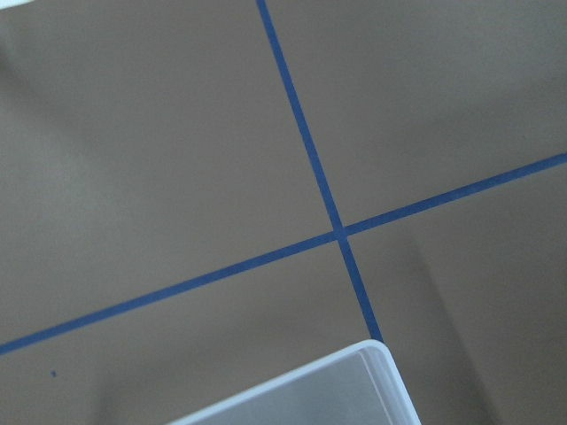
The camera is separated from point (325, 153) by 432 mm.
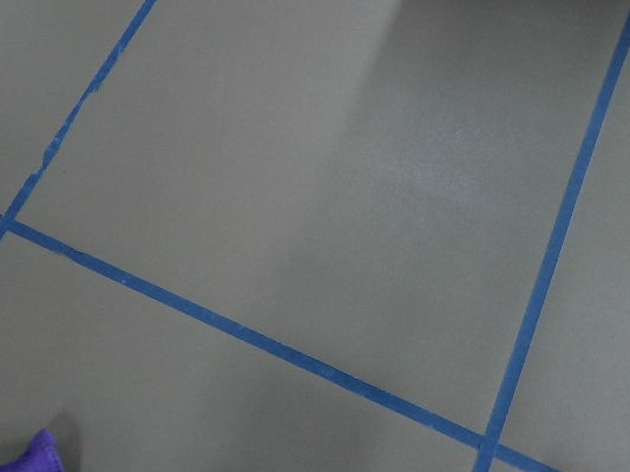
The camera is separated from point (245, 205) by 435 mm.
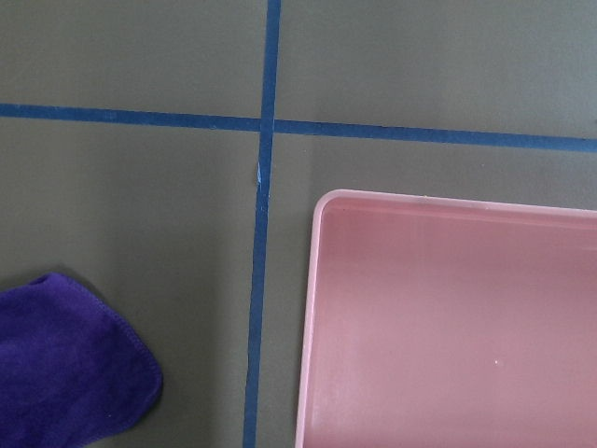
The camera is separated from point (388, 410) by 347 mm.
